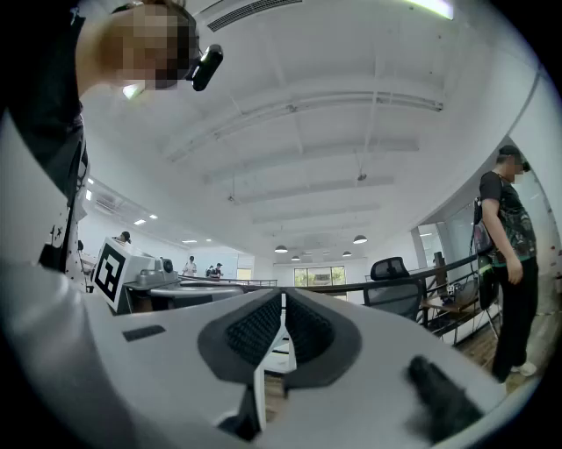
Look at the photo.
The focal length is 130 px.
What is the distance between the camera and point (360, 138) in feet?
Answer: 7.6ft
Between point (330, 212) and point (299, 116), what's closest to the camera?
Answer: point (299, 116)
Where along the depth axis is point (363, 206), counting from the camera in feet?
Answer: 15.7ft
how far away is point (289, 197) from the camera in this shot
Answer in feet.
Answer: 14.6ft
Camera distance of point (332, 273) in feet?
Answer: 19.9ft
